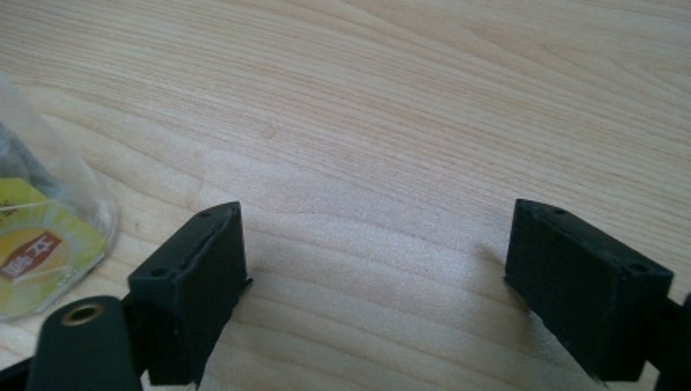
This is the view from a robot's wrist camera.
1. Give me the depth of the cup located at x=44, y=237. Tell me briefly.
9.3 cm or so.
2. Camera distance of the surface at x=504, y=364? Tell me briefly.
9.4 cm.
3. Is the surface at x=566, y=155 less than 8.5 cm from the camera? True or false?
False
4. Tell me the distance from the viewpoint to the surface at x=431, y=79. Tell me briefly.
Estimated at 14.5 cm.
